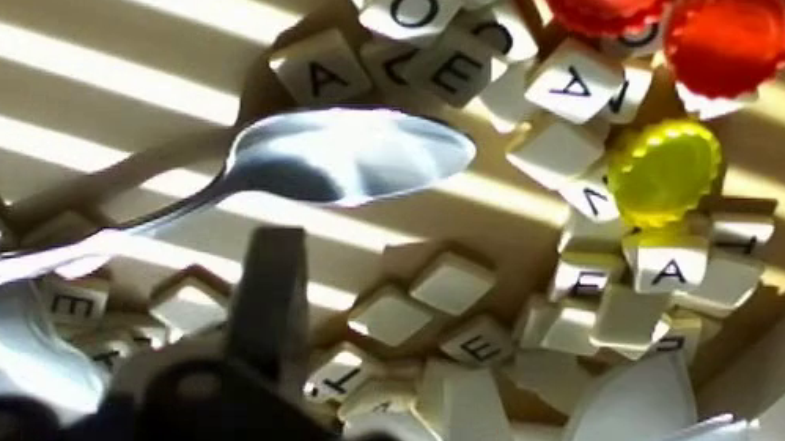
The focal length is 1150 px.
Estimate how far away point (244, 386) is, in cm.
11.5
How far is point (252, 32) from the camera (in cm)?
27.3
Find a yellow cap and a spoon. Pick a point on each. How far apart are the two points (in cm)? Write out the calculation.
Yellow cap: at (659, 158), depth ≈ 29.3 cm
Spoon: at (345, 158), depth ≈ 28.5 cm
Gap across the image ≈ 8.0 cm
Depth gap = 29.3 − 28.5 = 0.8 cm
Straight-line distance = √(gap across the image² + depth gap²) = √(8.0² + 0.8²) = 8.0 cm
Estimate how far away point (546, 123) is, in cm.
28.8
